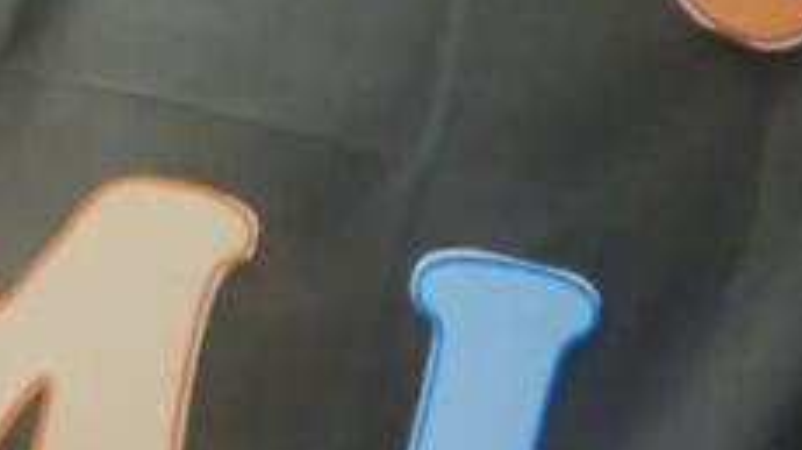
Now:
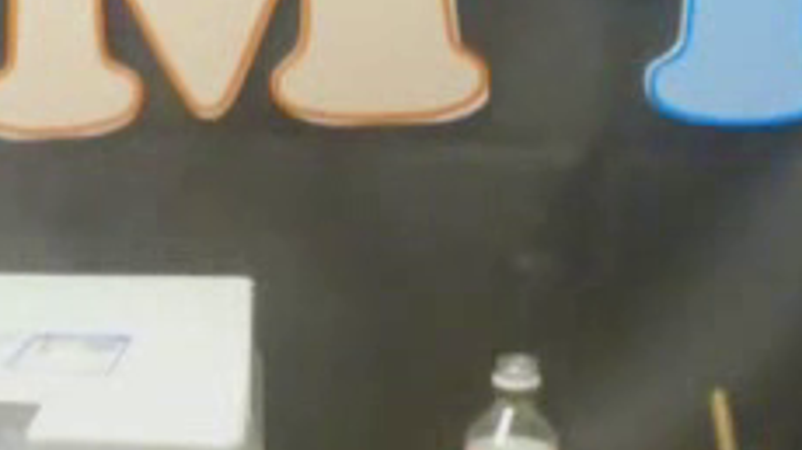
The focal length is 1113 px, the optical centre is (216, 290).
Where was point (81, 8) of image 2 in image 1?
out of view
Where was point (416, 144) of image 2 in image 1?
out of view
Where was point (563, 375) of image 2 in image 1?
out of view
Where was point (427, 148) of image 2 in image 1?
out of view
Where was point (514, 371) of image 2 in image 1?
out of view
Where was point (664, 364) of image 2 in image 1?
out of view
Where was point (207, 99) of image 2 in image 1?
out of view
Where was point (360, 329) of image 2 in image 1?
out of view
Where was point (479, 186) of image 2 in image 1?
out of view
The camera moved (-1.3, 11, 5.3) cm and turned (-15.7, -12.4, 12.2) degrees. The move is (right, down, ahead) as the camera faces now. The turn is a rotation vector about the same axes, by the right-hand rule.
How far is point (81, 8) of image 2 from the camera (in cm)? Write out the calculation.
Same point in image 1: out of view, so can't triangulate
Depth: about 71.8 cm
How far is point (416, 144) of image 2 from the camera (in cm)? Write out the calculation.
Same point in image 1: out of view, so can't triangulate
Depth: about 71.3 cm
